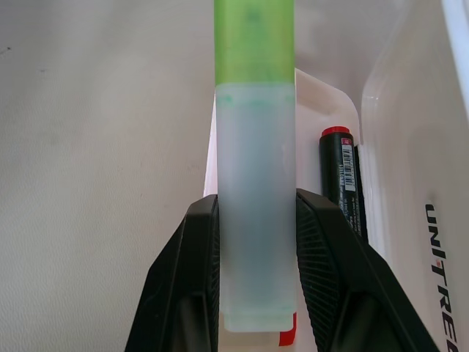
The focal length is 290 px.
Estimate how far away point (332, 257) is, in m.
0.062
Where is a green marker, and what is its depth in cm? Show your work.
Pixel: (254, 36)
Edges: (218, 166), (295, 165)
Size in the image = sqrt((295 - 218)^2 + (166 - 165)^2) = 77 px
True size ≈ 2.4 cm
Depth = focal length * true size / size in the image = 290 * 2.4 / 77 = 9.0 cm
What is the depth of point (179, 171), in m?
0.163
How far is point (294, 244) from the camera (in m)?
0.088
